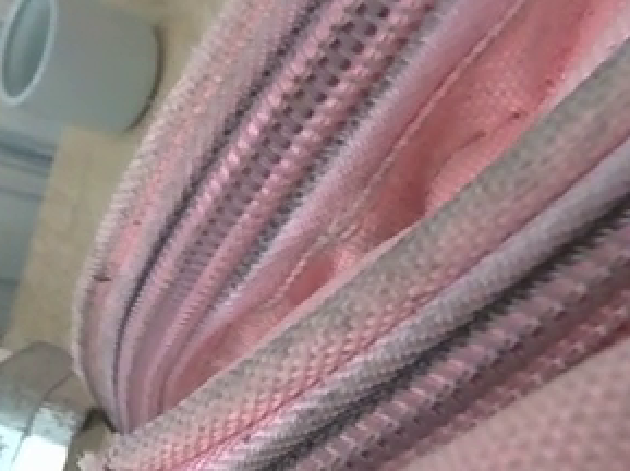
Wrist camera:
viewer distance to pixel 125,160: 54 centimetres
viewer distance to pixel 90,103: 50 centimetres
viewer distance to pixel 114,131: 53 centimetres
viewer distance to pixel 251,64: 8 centimetres
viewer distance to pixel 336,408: 7 centimetres
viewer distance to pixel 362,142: 8 centimetres
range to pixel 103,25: 50 centimetres
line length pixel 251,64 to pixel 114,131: 47 centimetres
